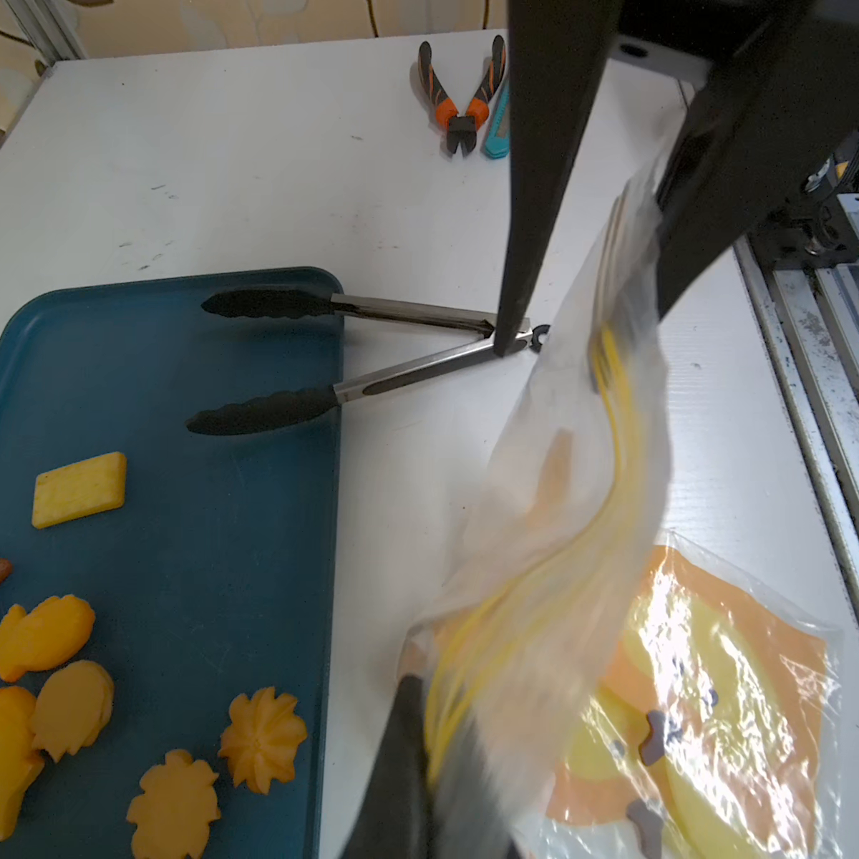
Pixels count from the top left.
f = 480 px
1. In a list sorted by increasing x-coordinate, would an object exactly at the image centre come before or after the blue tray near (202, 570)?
after
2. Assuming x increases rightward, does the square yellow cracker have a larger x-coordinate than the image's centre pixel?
no
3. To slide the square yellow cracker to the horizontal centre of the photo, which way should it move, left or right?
right
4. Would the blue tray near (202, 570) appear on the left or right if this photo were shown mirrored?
right
